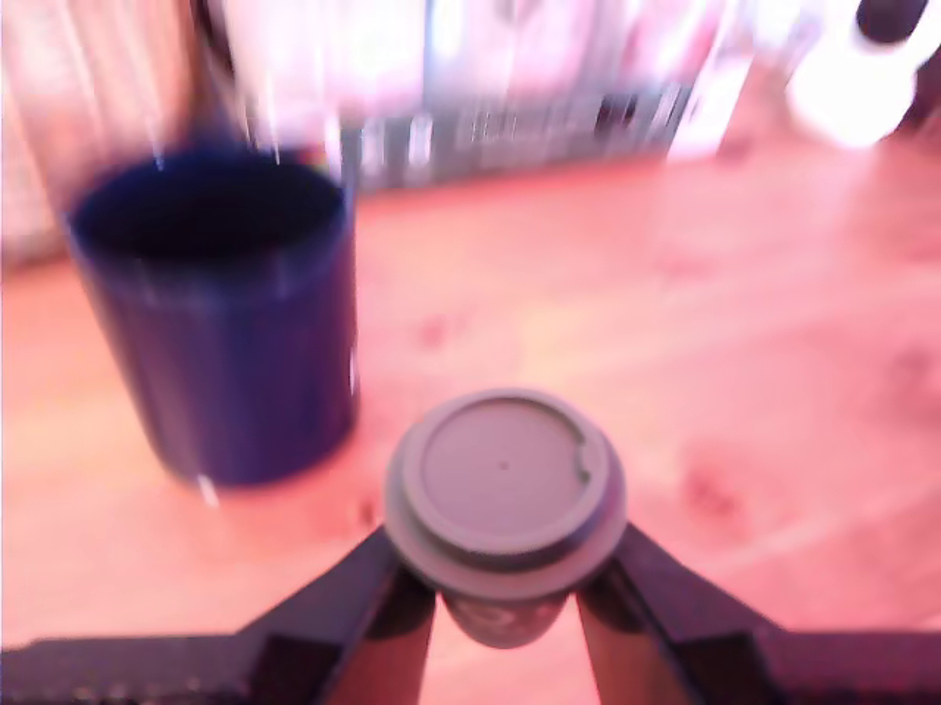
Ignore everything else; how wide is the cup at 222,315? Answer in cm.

About 7.3 cm

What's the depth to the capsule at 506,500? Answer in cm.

About 9.2 cm

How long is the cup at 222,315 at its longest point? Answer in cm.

About 11.6 cm

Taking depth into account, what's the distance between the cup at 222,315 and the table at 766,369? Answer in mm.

About 242 mm

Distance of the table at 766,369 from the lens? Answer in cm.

About 30.9 cm

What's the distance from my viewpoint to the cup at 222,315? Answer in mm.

About 177 mm

